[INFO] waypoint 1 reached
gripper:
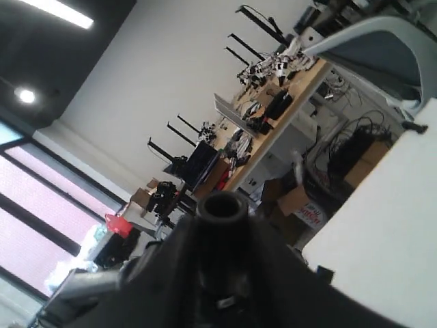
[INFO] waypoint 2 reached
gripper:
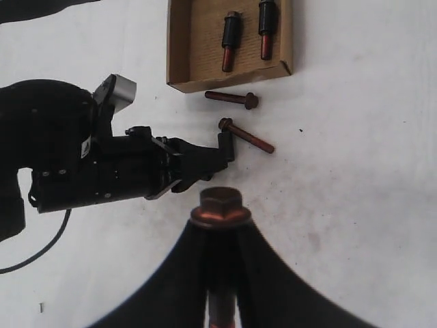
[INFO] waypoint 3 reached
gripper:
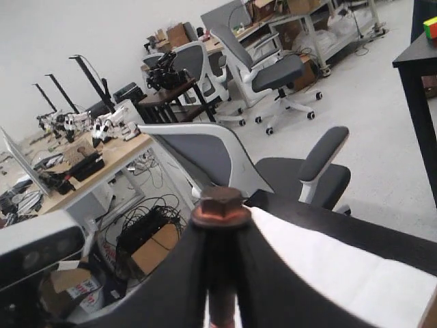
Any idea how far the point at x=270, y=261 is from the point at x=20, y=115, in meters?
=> about 5.28 m
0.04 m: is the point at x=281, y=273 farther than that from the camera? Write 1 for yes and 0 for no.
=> 1
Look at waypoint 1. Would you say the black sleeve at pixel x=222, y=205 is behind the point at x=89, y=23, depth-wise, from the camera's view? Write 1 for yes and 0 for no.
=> 0
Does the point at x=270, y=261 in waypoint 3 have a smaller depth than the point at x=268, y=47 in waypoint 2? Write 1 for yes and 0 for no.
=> 1
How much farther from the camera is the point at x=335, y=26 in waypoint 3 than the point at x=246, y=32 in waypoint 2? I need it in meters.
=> 3.01 m
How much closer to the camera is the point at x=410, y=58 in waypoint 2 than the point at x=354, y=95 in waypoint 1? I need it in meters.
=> 2.93 m
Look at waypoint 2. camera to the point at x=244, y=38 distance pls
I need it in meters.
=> about 0.42 m
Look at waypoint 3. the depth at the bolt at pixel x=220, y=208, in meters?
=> about 0.10 m
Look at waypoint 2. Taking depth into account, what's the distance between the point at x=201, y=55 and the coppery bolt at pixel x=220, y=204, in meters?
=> about 0.37 m
